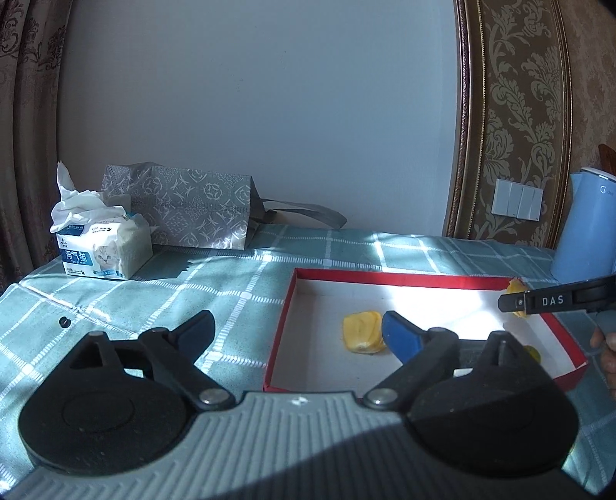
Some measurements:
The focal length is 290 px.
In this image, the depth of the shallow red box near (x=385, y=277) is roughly 13.2 in.
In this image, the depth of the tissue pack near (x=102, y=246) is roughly 12.4 in.
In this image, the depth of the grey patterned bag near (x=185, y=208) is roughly 17.3 in.
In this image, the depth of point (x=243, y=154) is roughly 27.4 in.
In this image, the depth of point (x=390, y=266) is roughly 16.8 in.
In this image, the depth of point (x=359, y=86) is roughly 23.8 in.
